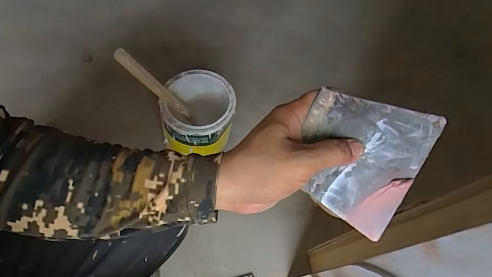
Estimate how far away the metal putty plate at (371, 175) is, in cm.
25.6
